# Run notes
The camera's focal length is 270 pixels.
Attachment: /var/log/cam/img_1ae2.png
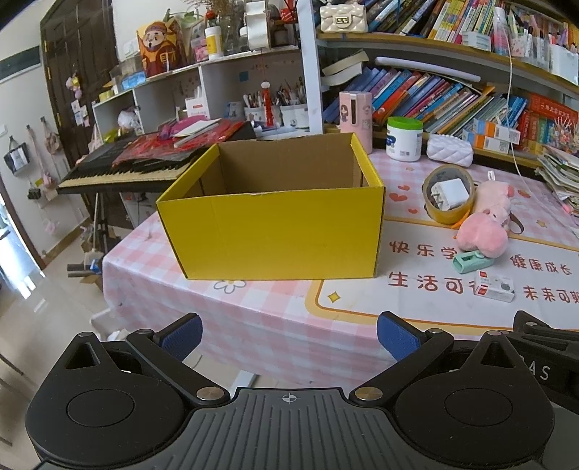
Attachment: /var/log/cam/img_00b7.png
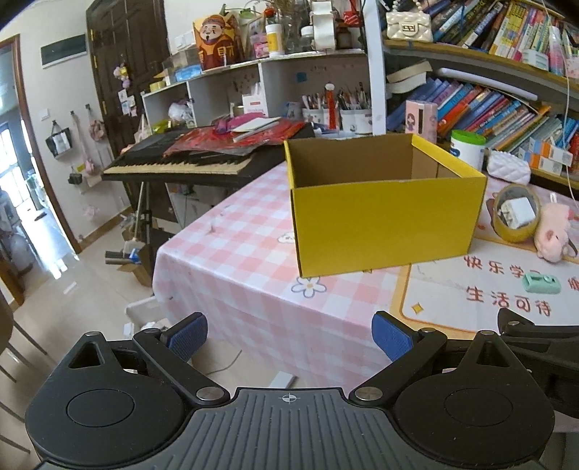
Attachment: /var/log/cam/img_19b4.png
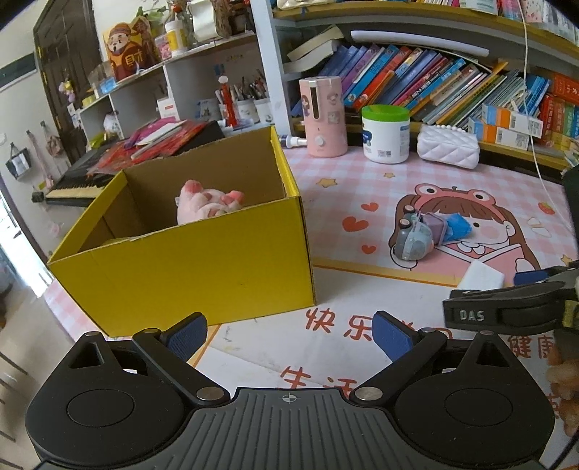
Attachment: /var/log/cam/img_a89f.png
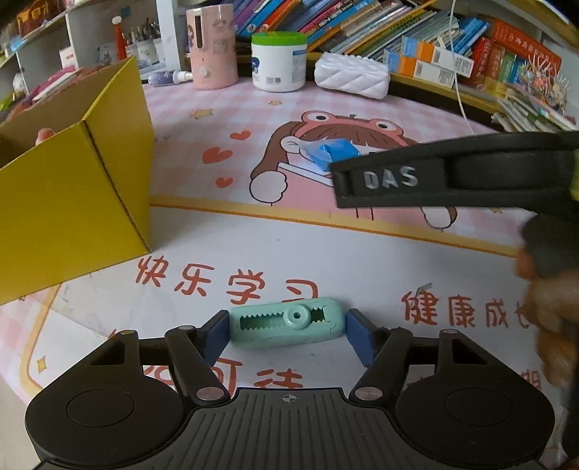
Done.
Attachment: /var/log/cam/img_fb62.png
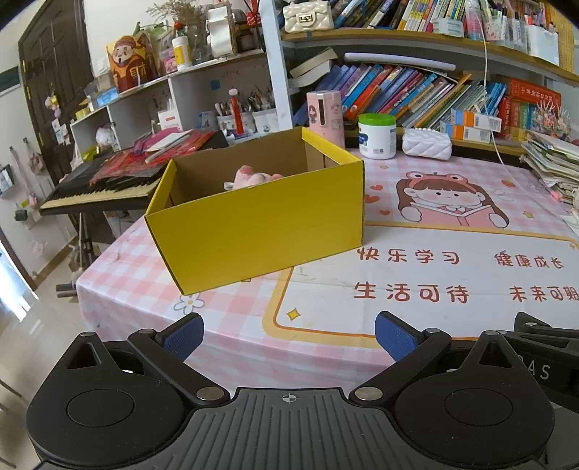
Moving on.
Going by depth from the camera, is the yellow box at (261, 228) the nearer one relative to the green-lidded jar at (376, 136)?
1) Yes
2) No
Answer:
1
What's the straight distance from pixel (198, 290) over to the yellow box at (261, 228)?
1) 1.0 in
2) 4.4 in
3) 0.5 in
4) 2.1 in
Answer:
2
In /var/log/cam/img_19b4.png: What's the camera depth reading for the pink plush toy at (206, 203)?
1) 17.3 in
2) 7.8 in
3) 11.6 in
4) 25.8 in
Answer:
3
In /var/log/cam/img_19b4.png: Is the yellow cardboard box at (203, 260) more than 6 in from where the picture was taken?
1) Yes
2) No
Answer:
1
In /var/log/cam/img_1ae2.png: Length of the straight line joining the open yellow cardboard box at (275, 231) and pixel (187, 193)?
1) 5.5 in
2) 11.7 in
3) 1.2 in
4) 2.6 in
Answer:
1
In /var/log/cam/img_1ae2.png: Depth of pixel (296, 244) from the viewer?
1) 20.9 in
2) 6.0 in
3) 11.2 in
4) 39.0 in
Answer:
3
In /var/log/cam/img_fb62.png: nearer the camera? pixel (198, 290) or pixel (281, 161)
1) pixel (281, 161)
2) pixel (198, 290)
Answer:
2
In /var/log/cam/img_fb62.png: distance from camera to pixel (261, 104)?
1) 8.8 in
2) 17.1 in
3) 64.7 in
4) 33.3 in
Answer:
4
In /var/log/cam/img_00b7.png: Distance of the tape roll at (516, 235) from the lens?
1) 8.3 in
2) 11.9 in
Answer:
2
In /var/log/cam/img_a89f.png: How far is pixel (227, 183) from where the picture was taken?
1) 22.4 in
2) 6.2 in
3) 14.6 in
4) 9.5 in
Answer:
4
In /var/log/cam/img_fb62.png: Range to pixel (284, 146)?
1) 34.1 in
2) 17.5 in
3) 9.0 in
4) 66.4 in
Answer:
2
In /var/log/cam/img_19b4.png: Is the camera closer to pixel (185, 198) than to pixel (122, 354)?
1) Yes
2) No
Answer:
2
